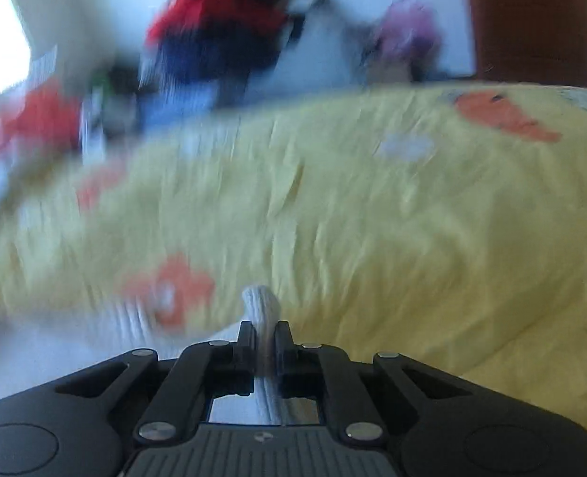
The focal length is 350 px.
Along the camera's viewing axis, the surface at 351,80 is 1470 mm out.
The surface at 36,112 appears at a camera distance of 744 mm.
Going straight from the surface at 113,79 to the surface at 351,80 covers 1716 mm.
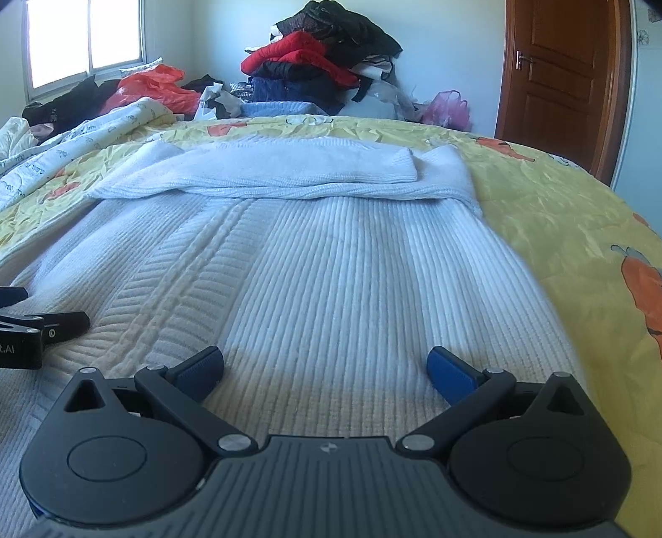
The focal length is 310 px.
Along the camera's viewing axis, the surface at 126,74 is 1547 mm out.
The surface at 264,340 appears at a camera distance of 153 mm.
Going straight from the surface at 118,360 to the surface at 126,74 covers 2436 mm.
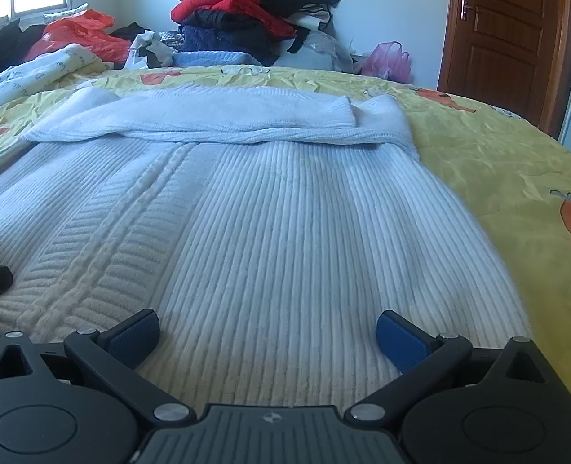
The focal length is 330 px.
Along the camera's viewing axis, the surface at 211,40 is 1481 mm out.
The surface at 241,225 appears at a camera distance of 204 mm.
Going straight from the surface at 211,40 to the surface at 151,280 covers 1687 mm.
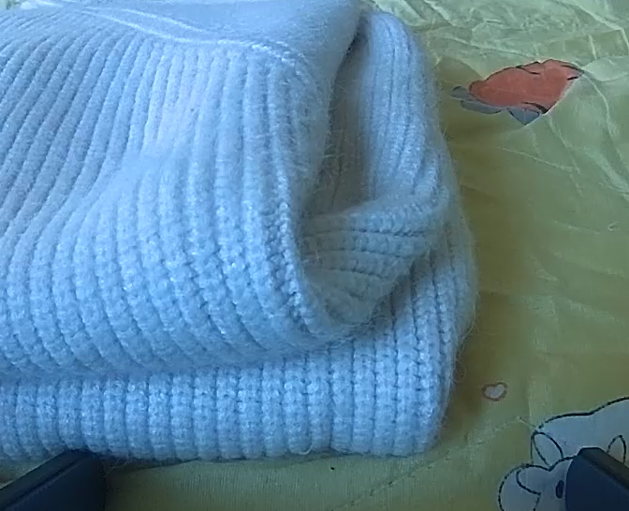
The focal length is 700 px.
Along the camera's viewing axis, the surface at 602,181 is 237 mm out.
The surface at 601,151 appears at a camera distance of 256 mm.
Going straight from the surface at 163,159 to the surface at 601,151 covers 188 mm.
